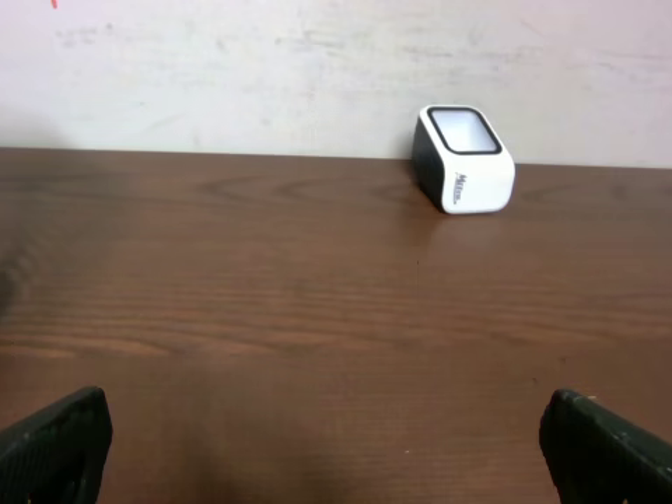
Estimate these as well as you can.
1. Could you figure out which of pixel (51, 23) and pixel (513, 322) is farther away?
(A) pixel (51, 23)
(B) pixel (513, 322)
(A)
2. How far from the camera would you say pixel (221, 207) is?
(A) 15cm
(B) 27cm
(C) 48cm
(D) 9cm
(C)
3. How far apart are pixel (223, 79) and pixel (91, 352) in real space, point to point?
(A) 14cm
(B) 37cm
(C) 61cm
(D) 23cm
(B)
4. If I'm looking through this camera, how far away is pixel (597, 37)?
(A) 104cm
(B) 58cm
(B)
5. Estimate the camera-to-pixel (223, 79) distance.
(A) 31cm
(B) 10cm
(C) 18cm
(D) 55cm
(D)
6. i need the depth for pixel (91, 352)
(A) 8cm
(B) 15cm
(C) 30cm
(C)
